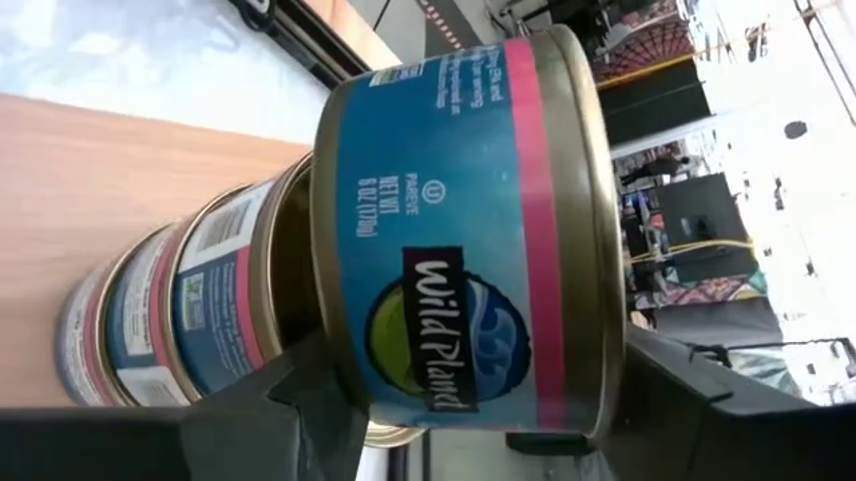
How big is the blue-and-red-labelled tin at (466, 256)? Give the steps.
True size ~ 7.0 cm
Edges: (450, 55), (481, 428)
Size in pixels = sqrt((481 - 450)**2 + (428 - 55)**2) = 374 px
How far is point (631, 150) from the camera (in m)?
5.208
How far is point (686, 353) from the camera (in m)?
0.074
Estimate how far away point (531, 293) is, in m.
0.065
